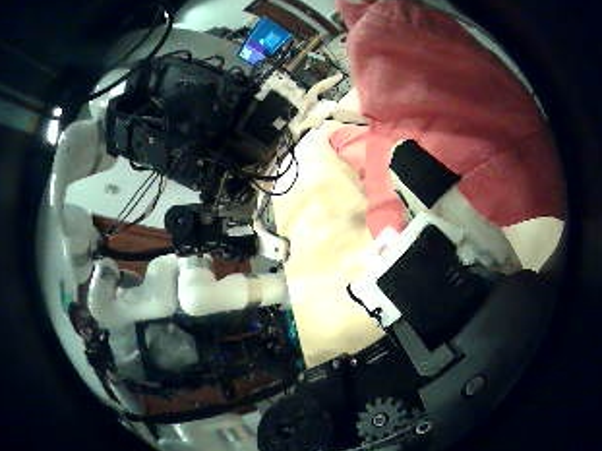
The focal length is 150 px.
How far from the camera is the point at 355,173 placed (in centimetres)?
29.6

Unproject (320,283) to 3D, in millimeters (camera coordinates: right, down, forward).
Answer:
(44, 133, 320)

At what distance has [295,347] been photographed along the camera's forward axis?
398 mm

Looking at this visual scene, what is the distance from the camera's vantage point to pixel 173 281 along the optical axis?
0.27 metres

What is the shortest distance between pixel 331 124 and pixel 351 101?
9.4 centimetres

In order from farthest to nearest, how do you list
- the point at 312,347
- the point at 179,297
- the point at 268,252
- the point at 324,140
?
the point at 324,140 > the point at 312,347 > the point at 179,297 > the point at 268,252

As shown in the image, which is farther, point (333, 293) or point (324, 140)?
point (324, 140)

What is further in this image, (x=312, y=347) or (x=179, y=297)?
(x=312, y=347)

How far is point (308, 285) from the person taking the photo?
34.5cm

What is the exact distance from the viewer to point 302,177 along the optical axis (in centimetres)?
42.9

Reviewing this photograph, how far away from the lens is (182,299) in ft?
0.79

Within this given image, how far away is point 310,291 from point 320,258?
87 mm

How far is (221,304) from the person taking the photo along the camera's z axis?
284 millimetres

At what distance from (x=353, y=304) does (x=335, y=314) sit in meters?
0.05

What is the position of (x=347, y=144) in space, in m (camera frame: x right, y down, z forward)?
(0.095, -0.165, 0.264)

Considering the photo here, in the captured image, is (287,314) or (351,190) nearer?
(351,190)

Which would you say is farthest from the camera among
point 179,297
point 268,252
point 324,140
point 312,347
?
point 324,140

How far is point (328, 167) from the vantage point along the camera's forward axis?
359mm

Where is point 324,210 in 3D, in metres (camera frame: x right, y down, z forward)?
(0.056, -0.037, 0.347)

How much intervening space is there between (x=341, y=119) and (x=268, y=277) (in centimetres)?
40.5

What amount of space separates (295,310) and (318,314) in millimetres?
82

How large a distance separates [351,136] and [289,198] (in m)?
0.27

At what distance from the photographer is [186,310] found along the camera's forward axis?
0.778 feet
